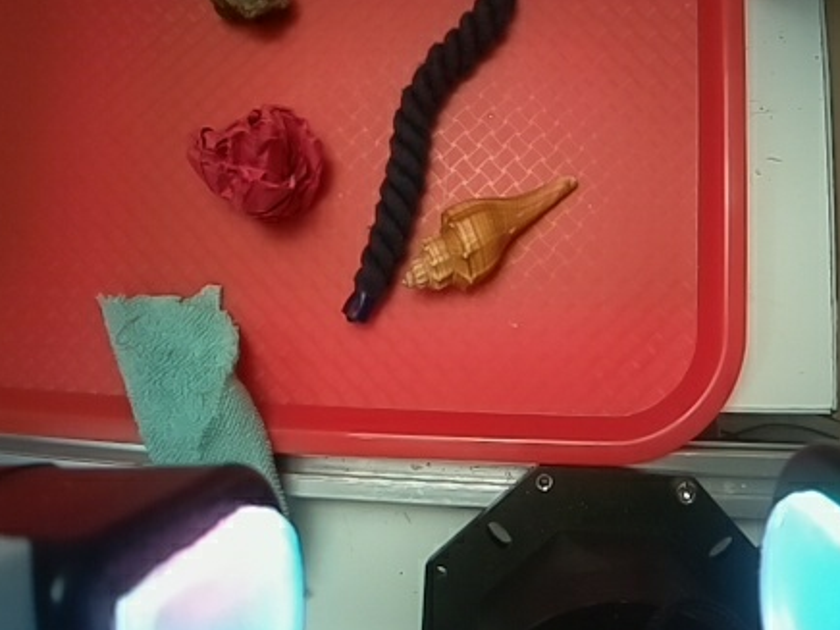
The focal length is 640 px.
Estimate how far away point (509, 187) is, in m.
0.292
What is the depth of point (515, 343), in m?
0.286
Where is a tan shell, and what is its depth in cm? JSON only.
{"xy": [476, 241], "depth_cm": 26.3}
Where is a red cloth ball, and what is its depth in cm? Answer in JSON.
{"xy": [261, 164], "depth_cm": 26.1}
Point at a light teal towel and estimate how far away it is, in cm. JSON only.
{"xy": [187, 374], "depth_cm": 27.6}
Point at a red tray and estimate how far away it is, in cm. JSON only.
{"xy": [638, 35], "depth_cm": 29.8}
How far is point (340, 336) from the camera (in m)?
0.288
